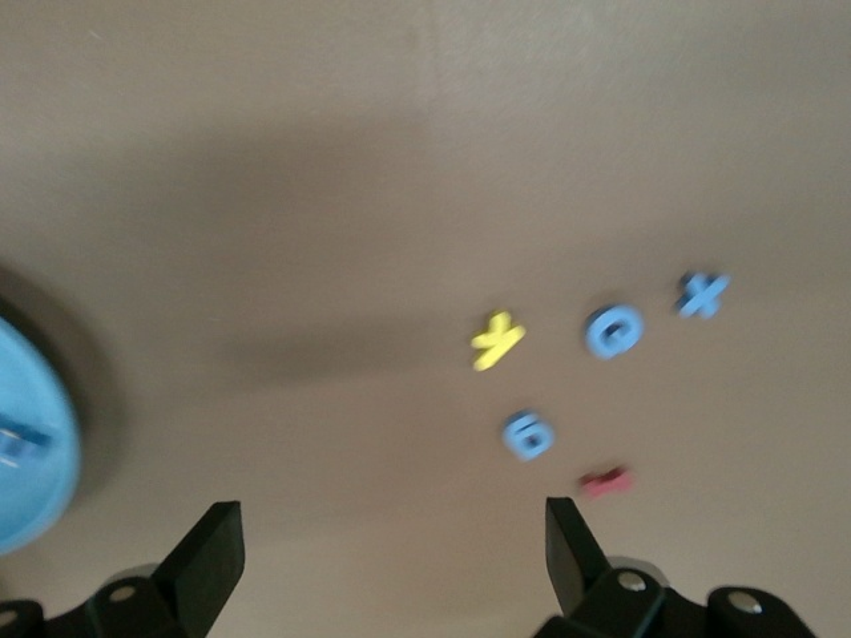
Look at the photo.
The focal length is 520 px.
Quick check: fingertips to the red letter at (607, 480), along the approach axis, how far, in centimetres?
18.9 cm
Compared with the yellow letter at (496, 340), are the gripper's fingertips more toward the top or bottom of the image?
bottom
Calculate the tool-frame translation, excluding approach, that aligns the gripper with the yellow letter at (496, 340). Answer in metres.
0.053 m to the right, then 0.031 m up
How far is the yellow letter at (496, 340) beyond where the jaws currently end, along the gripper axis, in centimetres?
14.9 cm
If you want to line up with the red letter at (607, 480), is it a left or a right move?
right
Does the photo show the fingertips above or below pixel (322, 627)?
above
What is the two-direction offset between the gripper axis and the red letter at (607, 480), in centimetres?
13.8 cm to the right, then 7.5 cm down
